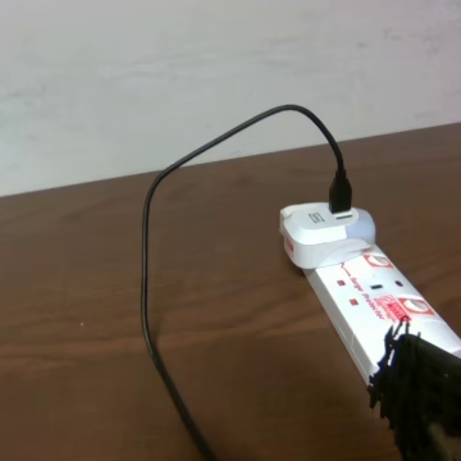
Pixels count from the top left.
(1) How far apart are the fingertips and the white adapter at pixel (325, 237)? Use centimeters.
Solution: 27.9 cm
